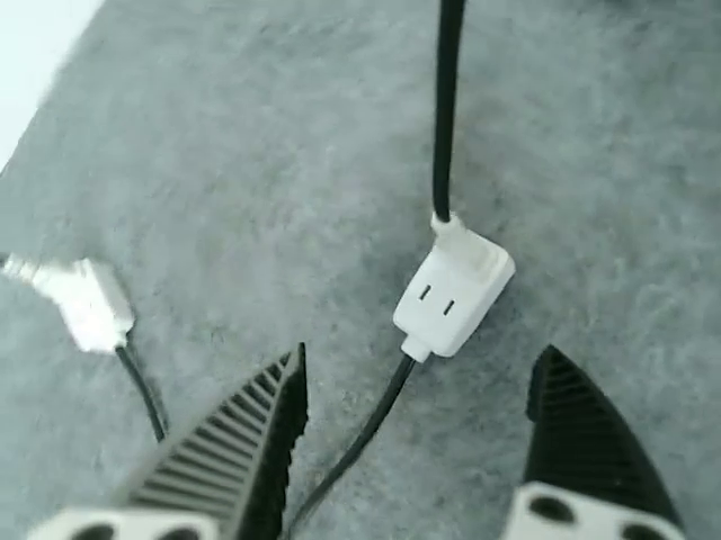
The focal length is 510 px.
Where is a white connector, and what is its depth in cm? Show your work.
Pixel: (466, 270)
Edge pixels: (402, 348), (479, 237)
Span in pixels = sqrt((479 - 402)^2 + (348 - 237)^2) = 135 px
Physical span: about 4.8 cm
Distance = focal length * physical span / span in pixels = 510 * 4.8 / 135 = 18.1 cm
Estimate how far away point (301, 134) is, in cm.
22.1
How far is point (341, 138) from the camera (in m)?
0.216
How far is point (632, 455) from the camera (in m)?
0.086
